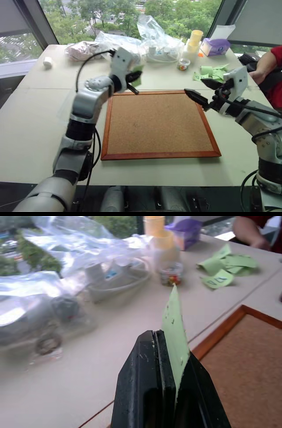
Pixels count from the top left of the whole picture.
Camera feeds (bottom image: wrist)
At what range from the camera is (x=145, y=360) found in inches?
2.59

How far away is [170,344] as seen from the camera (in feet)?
0.23

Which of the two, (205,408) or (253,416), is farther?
(253,416)

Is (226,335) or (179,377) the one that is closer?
(179,377)

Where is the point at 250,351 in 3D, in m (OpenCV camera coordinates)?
(0.154, 0.041, 0.242)

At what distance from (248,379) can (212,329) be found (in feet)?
0.30

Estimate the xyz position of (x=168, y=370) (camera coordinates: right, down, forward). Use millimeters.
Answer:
(10, 18, 63)

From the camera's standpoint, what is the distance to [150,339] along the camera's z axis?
0.252 ft

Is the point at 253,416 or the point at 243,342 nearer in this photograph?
the point at 253,416

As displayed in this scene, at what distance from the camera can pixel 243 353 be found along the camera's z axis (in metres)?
0.24

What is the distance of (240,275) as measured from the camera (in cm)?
43.5

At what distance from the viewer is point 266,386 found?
20.4 cm

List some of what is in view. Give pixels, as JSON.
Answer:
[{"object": "clear bags", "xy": [66, 273]}]

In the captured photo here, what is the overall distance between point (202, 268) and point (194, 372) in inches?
17.56

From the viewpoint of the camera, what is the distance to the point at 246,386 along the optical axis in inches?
8.08

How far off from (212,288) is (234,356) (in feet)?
0.65

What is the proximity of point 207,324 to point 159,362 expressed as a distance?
0.816ft

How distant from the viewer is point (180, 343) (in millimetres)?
61
